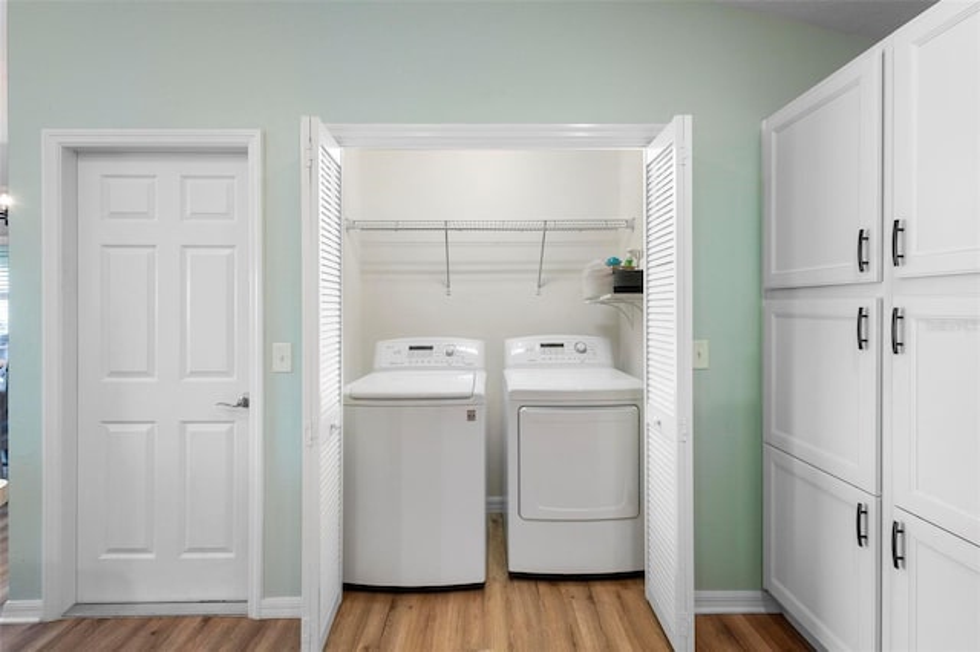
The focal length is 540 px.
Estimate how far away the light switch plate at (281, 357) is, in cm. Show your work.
Endpoints: (281, 342), (281, 373)
Physical span ≈ 12.4 cm
Span in the image = 373 - 342 = 31 px
Distance = focal length · physical span / span in the image = 540 · 12.4 / 31 = 216.0 cm
